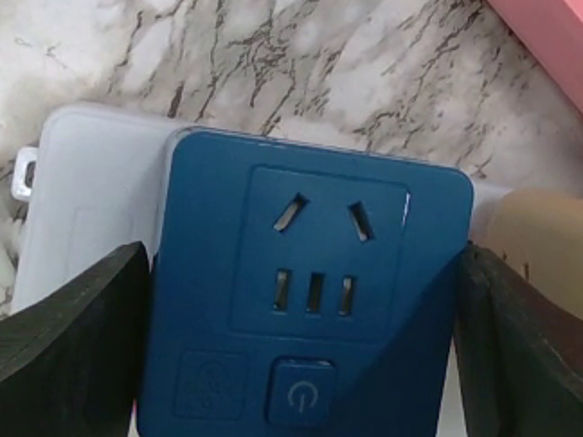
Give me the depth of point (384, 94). 22.1 cm
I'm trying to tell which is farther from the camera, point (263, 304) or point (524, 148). Point (524, 148)
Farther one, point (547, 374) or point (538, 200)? Point (538, 200)
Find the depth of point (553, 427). 8.2 cm
